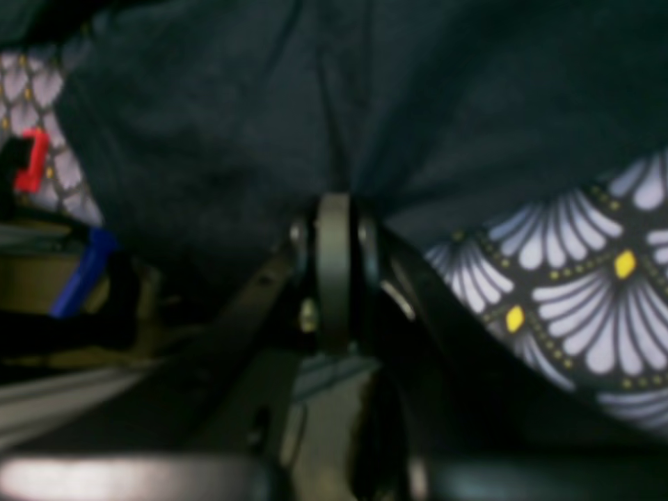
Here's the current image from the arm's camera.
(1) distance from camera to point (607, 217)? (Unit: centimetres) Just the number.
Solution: 9.1
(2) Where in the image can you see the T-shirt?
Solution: (214, 125)
